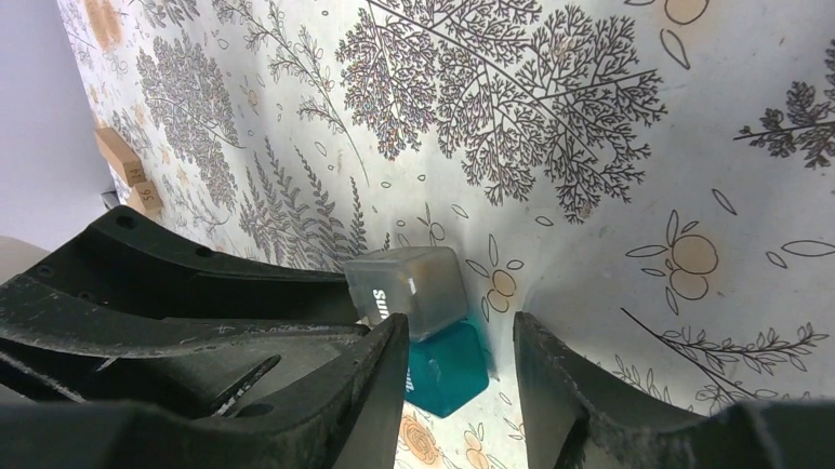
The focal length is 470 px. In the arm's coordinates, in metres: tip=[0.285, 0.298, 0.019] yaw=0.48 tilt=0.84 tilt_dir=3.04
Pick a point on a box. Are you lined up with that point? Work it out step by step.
Box: pixel (122, 159)
Going straight down, the gripper lands at: (491, 303)
Offset right in the image ~ -0.410 m
Offset up in the image ~ -0.011 m, ignoring height (the point only appears above the landing spot because of the viewpoint)
Image right, in the arm's axes = (cos(yaw), sin(yaw)) = (cos(0.48), sin(0.48)) = (0.887, 0.462)
Image up, in the arm's axes = (-sin(yaw), cos(yaw)) = (-0.462, 0.887)
Move = offset right * image right + offset up * image up = -0.410 * (0.887, 0.462) + (-0.011) * (-0.462, 0.887) = (-0.359, -0.199) m
Target = tip + move = (0.285, 0.298) + (-0.359, -0.199) = (-0.074, 0.099) m
Length of the move = sqrt((-0.359)**2 + (-0.199)**2) = 0.410 m
Lined up (within 0.02 m)? 0.410 >= 0.02, so no
